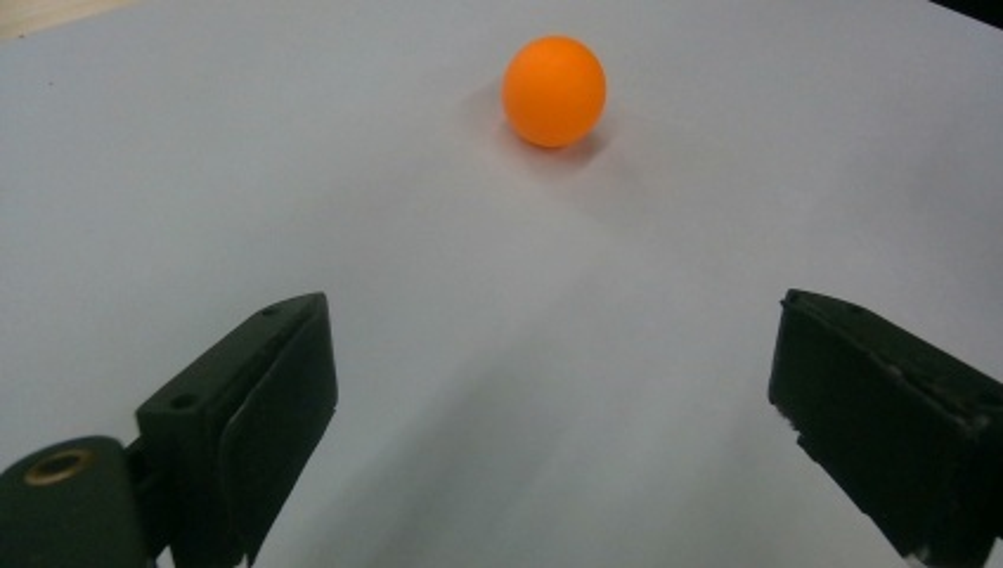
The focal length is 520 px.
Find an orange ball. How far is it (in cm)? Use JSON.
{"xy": [552, 91], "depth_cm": 18.2}
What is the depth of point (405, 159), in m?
0.196
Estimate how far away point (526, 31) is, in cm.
25.3
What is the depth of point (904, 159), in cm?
22.8
